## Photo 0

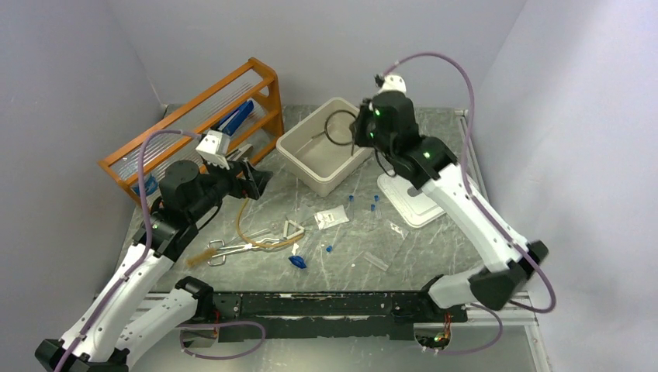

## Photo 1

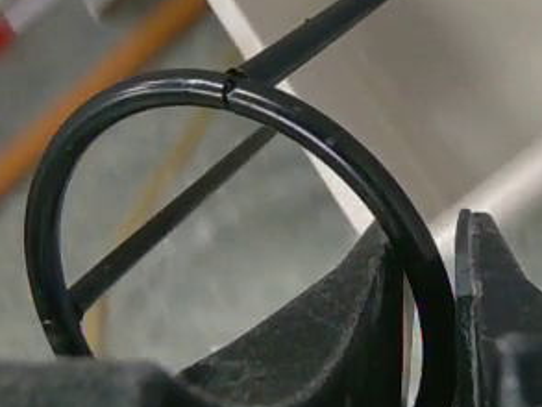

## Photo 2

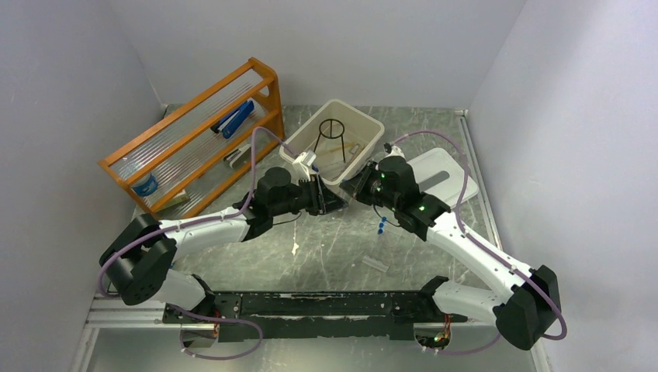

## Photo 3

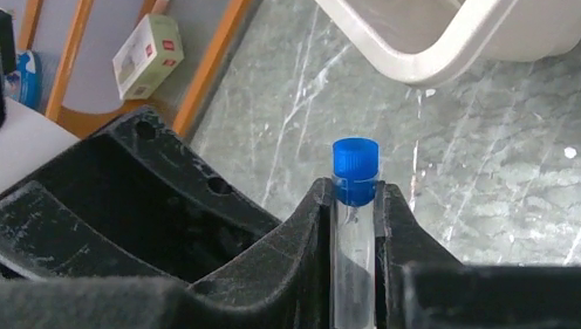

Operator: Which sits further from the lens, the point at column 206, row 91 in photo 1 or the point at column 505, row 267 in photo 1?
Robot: The point at column 206, row 91 in photo 1
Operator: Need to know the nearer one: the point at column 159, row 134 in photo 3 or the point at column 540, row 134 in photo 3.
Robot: The point at column 159, row 134 in photo 3
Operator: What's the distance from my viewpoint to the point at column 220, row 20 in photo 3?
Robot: 564mm
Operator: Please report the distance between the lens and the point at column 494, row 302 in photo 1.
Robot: 95mm
